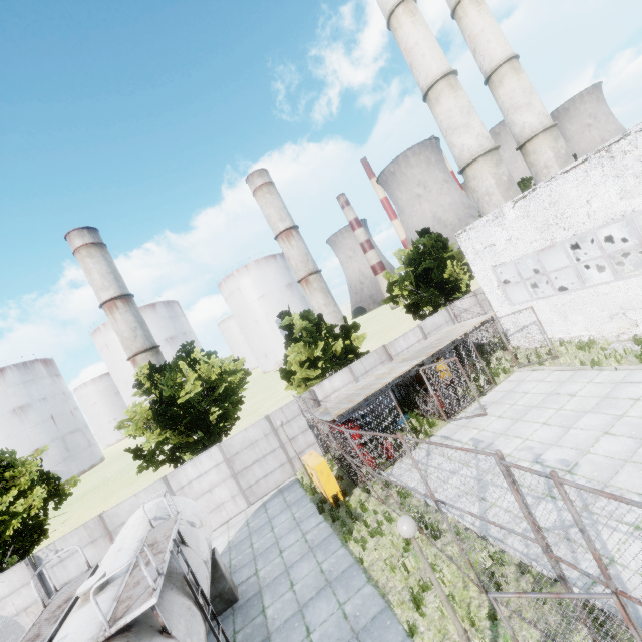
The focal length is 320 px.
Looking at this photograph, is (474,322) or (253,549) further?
(474,322)

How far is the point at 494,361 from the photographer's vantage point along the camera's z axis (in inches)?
767

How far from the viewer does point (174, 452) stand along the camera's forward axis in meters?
19.5

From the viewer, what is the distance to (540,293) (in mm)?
20891

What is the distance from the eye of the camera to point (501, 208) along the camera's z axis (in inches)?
650

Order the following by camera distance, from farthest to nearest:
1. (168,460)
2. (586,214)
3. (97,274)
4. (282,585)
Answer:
(97,274) → (168,460) → (586,214) → (282,585)

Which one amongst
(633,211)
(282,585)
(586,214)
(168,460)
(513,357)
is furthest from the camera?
(168,460)

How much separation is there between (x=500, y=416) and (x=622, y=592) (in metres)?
10.4

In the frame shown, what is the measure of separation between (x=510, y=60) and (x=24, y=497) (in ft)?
142

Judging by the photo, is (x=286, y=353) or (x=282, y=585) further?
(x=286, y=353)

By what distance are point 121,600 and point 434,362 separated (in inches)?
557

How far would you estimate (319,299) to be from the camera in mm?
68438

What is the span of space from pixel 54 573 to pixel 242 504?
845 centimetres

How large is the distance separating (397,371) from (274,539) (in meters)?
8.87

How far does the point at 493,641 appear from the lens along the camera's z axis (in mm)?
6211

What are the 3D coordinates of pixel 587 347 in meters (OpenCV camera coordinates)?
(12.31, 1.23, 14.84)

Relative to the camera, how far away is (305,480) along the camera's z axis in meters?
16.5

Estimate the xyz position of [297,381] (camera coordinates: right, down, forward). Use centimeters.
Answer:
(-154, 396, 2094)

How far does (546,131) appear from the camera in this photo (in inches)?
981

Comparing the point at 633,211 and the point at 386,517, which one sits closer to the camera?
the point at 386,517

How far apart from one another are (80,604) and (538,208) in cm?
2067

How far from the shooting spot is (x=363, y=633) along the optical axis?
7617 mm

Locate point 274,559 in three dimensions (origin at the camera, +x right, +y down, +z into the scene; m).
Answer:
(-1.73, 8.85, 11.93)
